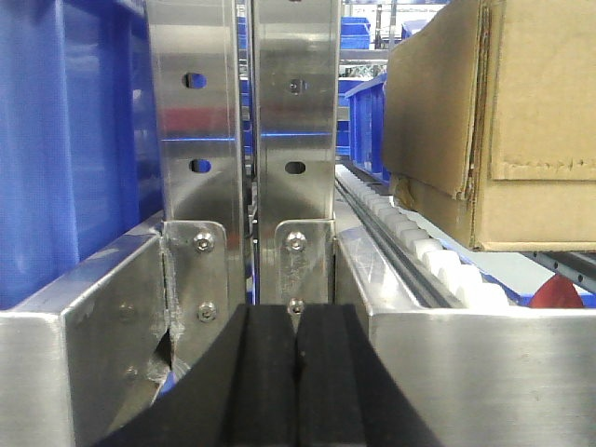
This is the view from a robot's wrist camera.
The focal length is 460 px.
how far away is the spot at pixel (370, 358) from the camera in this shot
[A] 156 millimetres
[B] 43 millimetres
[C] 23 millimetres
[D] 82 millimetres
[D] 82 millimetres
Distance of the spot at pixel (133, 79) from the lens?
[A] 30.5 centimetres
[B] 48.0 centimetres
[A] 30.5 centimetres
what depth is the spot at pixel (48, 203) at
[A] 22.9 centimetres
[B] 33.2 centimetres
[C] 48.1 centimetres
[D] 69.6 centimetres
[A] 22.9 centimetres
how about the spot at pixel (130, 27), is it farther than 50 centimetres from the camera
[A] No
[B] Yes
[A] No
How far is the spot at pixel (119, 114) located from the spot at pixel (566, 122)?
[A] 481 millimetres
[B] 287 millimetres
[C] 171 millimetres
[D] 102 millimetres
[B] 287 millimetres
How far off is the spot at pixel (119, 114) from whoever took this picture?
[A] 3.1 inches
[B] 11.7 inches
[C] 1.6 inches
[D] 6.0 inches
[B] 11.7 inches
